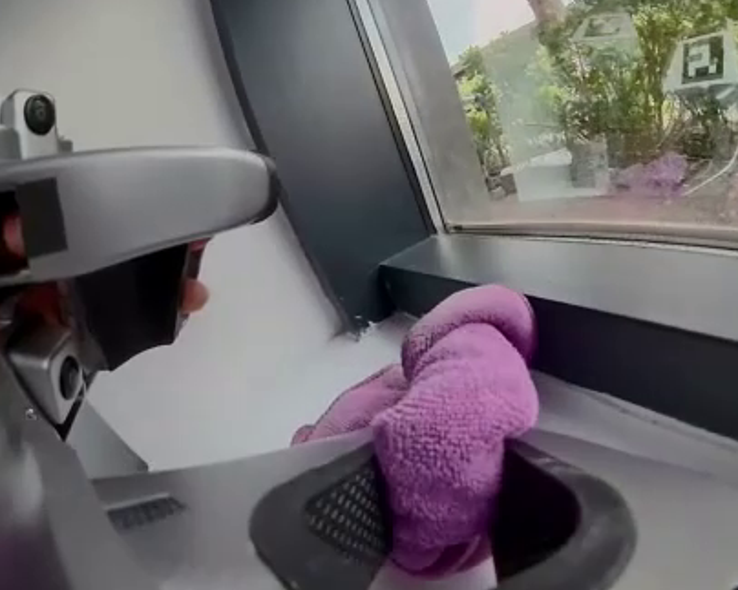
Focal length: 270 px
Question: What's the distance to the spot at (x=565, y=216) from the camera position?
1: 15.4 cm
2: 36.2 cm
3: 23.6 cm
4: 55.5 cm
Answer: 1

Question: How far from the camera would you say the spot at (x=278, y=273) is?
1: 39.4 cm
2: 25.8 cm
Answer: 2

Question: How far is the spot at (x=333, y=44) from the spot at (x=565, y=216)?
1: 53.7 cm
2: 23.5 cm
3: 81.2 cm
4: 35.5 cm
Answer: 2

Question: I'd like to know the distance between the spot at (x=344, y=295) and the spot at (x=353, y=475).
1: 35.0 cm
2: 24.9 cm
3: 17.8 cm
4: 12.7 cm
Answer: 3

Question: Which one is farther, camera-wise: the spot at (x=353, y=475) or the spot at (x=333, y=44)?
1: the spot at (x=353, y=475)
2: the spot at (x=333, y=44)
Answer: 2

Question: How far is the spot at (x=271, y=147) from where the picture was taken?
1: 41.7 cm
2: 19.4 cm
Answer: 2

